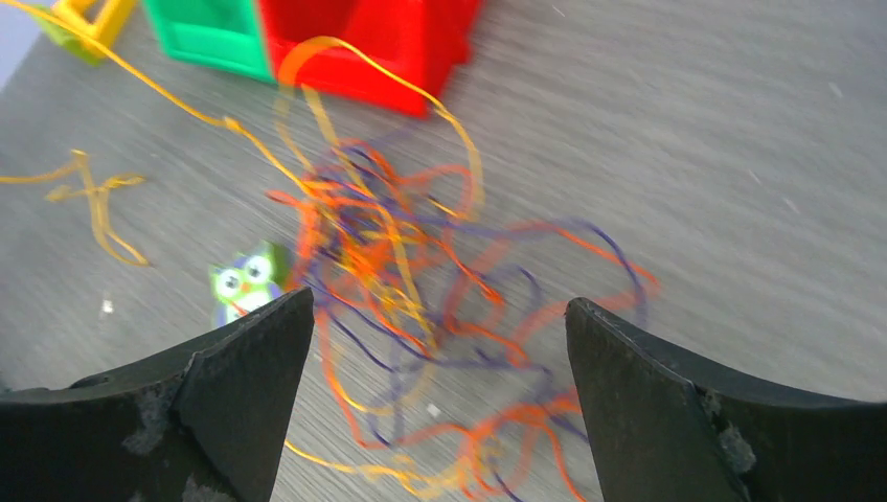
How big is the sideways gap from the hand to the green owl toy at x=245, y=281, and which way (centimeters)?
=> 12.5 cm left
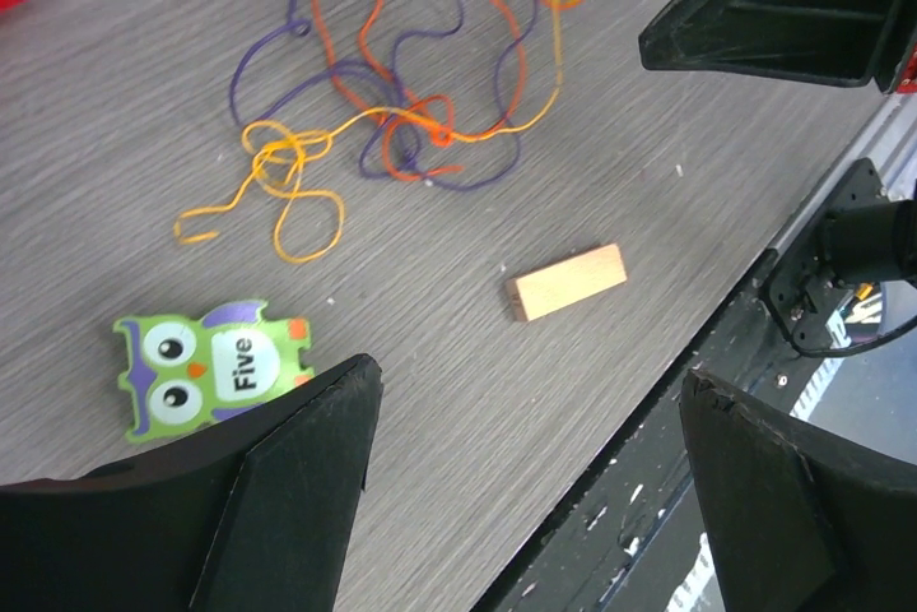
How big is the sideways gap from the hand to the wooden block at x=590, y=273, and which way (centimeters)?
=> 3.3 cm right
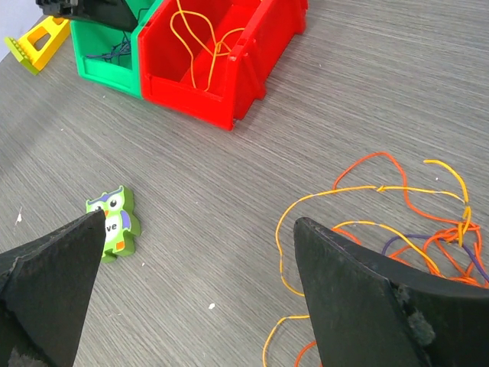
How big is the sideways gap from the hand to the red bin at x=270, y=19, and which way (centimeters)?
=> 6.2 cm right
